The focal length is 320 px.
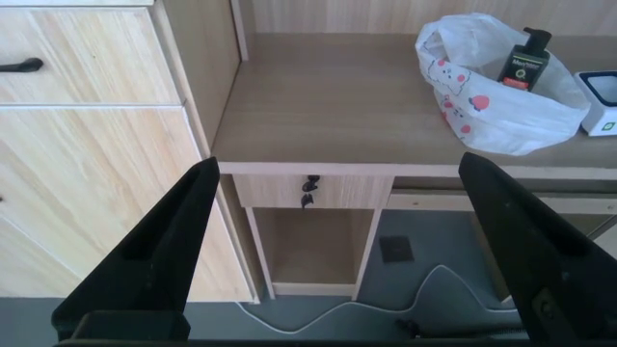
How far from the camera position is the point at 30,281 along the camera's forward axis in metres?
0.93

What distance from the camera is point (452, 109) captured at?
1.846 ft

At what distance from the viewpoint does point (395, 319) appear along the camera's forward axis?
1.01 metres

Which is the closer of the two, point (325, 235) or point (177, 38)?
point (177, 38)

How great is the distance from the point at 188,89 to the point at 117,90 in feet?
0.31

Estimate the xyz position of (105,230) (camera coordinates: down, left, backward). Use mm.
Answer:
(111, 452, -683)

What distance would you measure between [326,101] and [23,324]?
1.25m

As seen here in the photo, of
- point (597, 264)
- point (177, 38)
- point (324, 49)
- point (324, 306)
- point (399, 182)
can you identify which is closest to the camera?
point (597, 264)

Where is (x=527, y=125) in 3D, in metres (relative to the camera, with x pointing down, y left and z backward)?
(-0.089, -0.351, -0.498)

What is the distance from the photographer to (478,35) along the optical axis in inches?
24.93

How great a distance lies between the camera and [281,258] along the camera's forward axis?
1.02 meters

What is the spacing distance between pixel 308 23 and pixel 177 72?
18.59 inches

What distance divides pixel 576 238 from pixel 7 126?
26.11 inches

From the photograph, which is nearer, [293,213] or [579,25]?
[579,25]

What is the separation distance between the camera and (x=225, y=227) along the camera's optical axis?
66.5 cm

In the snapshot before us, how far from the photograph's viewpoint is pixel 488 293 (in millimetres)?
1059

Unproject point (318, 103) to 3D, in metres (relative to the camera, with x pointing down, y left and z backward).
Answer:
(-0.153, -0.018, -0.620)

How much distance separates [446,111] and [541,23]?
48.3 cm

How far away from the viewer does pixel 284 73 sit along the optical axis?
2.249ft

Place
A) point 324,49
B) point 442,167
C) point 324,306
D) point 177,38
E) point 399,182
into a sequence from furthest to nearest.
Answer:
point 324,306, point 324,49, point 399,182, point 442,167, point 177,38

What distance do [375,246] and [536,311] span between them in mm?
1105

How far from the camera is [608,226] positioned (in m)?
0.70

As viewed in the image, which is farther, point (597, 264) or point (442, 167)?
point (442, 167)
